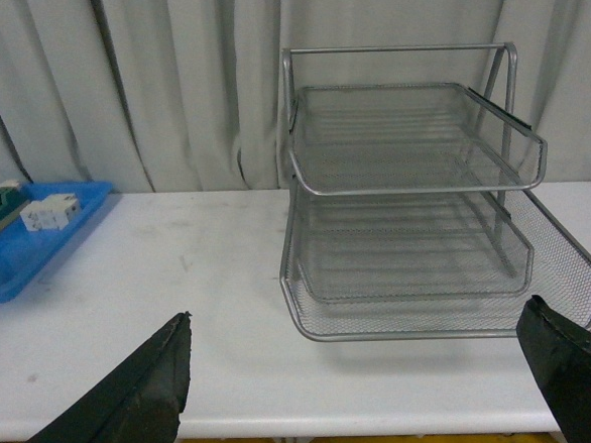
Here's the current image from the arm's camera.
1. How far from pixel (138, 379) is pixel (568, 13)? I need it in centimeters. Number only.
76.2
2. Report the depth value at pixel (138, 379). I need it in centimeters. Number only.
7.7
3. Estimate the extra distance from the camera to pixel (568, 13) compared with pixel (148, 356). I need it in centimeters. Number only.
51.0
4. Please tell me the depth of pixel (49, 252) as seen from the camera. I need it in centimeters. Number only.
58.4
